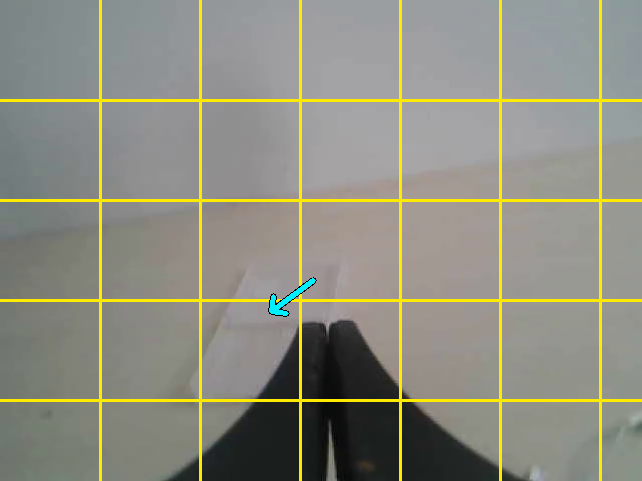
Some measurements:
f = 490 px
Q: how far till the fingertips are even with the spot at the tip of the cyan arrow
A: 32.6 cm
